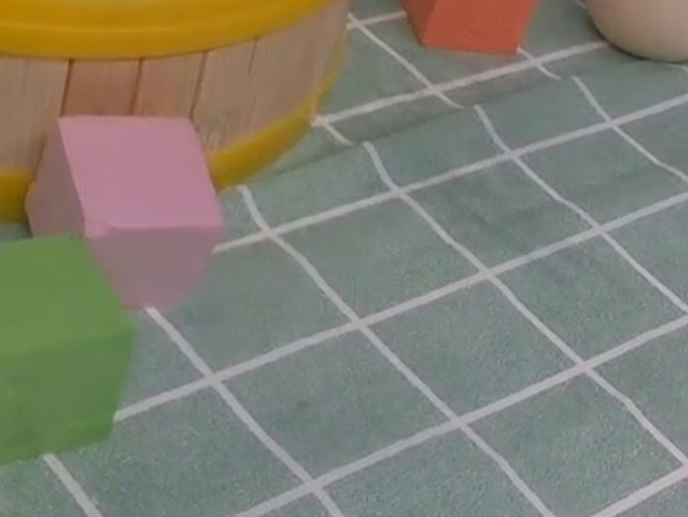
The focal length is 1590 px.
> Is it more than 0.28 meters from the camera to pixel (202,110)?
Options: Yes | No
Yes
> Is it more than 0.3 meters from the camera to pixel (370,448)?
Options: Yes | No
Yes
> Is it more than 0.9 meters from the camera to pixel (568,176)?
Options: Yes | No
No
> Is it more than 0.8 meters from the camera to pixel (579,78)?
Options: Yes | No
No
